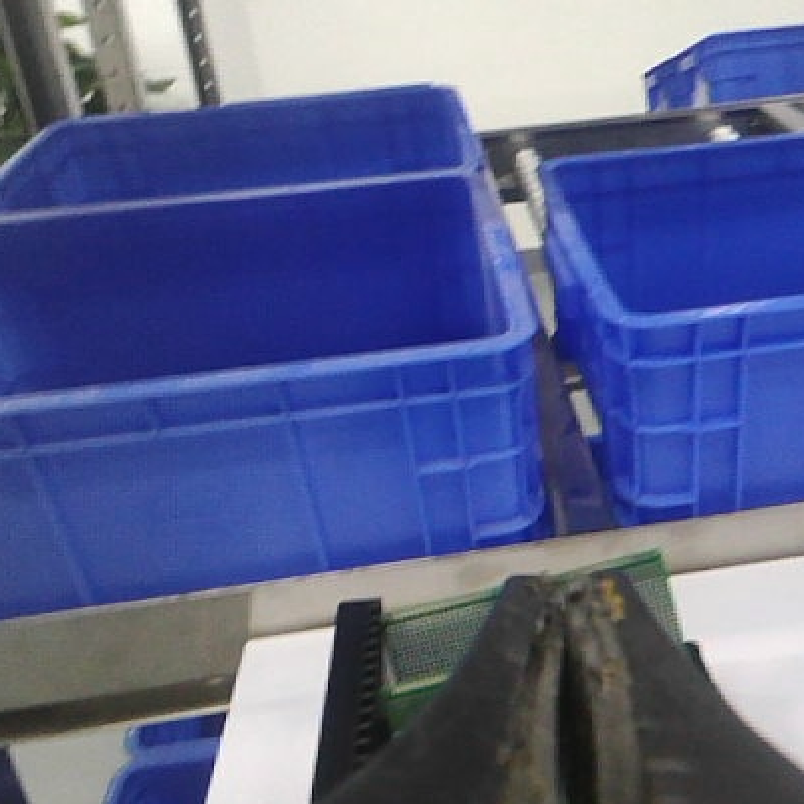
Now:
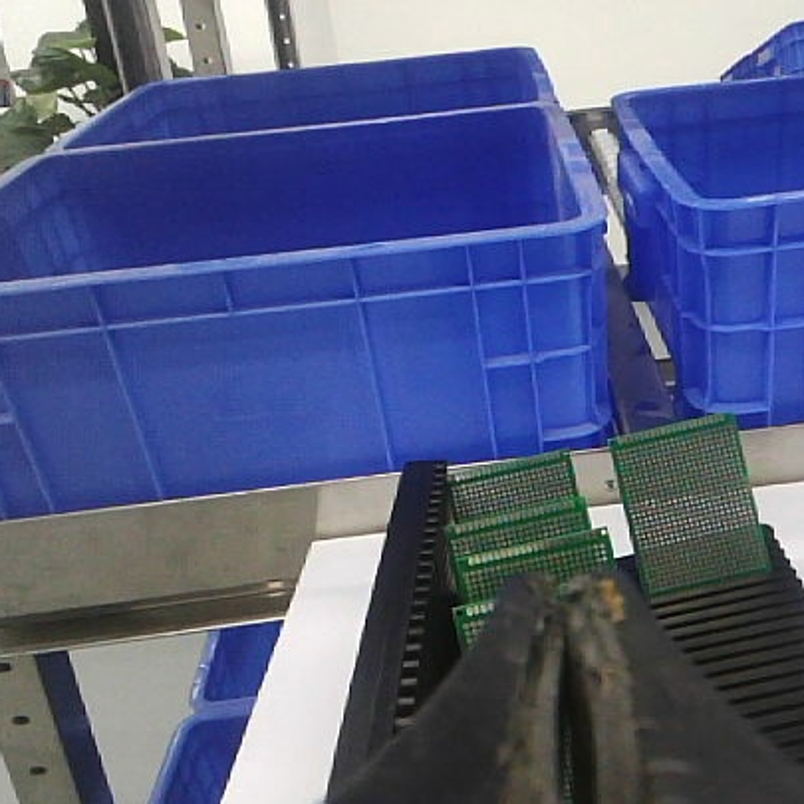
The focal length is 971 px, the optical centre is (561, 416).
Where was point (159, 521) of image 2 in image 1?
[91, 626]
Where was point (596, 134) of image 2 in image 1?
[522, 155]
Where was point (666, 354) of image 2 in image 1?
[596, 429]
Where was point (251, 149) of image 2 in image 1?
[170, 216]
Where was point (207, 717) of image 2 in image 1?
[144, 764]
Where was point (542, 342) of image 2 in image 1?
[473, 447]
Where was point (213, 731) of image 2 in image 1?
[150, 778]
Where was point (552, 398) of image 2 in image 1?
[484, 498]
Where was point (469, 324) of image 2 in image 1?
[400, 435]
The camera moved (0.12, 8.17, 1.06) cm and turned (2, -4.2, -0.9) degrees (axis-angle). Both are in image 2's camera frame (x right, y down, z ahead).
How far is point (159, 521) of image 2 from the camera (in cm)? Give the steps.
In image 1: (91, 626)
Lens distortion: small
Without the rotation = (91, 626) rotated by (-2, 4.2, 0.9) degrees = (169, 648)
Parallax in y = 648 − 521 = 127 px
Pixels from centre = 648 − 416 = 232 px
Depth = (focal length × move down − pixels from centre × move ahead) ÷ parallax = (971 × 8.17 − 232 × 1.06) ÷ 127 = (7933.07 − 245.92) ÷ 127 = 7687.15 ÷ 127 = 60.5 cm
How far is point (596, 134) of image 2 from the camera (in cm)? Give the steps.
In image 1: (522, 155)
Lens distortion: small
Without the rotation = (522, 155) rotated by (-2, 4.2, 0.9) degrees = (597, 191)
Parallax in y = 191 − 134 = 57 px
Pixels from centre = 191 − 416 = -225 px
Depth = (focal length × move down − pixels from centre × move ahead) ÷ parallax = (971 × 8.17 − (-225) × 1.06) ÷ 57 = (7933.07 − (-238.5)) ÷ 57 = 8171.57 ÷ 57 = 143.4 cm
